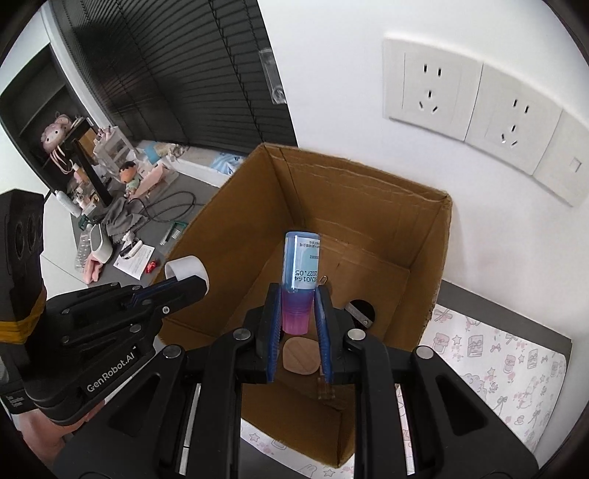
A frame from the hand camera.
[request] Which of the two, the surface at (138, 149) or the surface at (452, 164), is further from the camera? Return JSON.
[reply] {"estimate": "surface at (138, 149)"}
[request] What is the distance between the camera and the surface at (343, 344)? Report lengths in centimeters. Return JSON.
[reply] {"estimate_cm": 7.6}
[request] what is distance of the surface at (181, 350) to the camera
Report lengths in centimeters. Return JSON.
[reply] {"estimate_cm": 6.7}
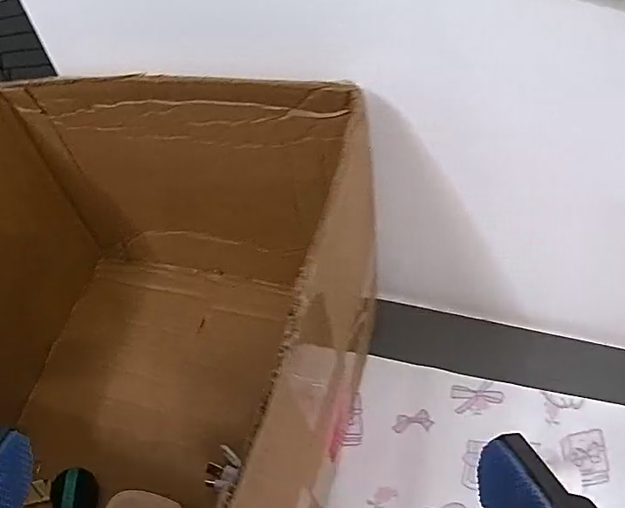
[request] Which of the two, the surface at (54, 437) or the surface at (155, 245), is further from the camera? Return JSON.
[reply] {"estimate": "surface at (155, 245)"}
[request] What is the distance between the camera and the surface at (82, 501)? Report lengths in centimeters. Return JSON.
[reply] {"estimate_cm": 34.5}
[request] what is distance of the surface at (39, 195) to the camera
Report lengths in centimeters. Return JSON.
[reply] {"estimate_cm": 39.9}
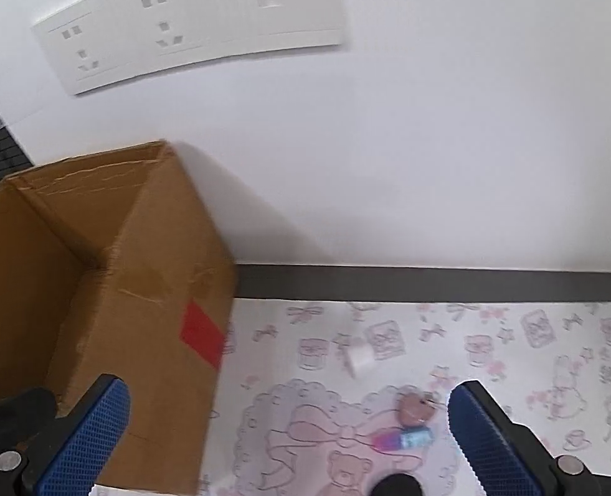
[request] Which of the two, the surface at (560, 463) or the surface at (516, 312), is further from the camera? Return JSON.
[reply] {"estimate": "surface at (516, 312)"}
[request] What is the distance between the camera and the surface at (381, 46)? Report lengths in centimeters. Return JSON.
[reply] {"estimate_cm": 25.1}
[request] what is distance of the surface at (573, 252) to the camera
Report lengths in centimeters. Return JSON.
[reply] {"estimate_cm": 39.3}
